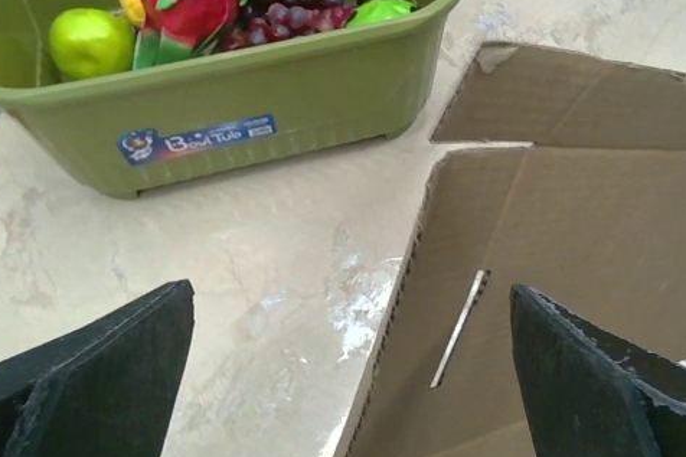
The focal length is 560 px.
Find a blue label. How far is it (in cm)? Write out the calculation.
Location: (141, 147)
Opposite edges: (121, 151), (273, 119)
Apparent size = sqrt((273 - 121)**2 + (151 - 119)**2) = 155 px
Real size ~ 11.9 cm
Depth = focal length * real size / apparent size = 560 * 11.9 / 155 = 43.0 cm
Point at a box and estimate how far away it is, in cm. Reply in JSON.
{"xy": [593, 191], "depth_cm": 17.4}
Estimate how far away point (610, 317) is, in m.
0.23
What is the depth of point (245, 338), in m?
0.44
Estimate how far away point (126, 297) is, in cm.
46.1
